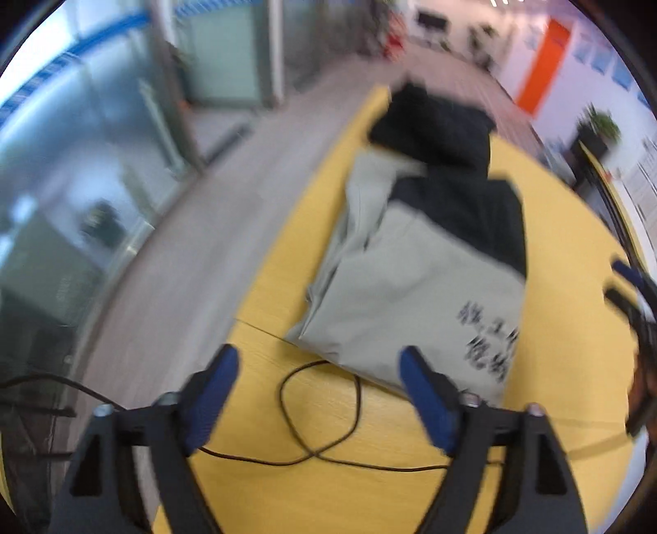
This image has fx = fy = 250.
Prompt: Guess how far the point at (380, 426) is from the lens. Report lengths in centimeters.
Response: 24.8 cm

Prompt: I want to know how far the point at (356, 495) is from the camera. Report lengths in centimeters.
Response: 20.9 cm

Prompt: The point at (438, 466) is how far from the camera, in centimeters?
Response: 22.0 cm

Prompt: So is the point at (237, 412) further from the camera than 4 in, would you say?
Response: yes

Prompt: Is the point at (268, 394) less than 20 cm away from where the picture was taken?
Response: no

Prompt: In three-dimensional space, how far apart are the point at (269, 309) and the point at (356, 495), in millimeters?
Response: 255 mm

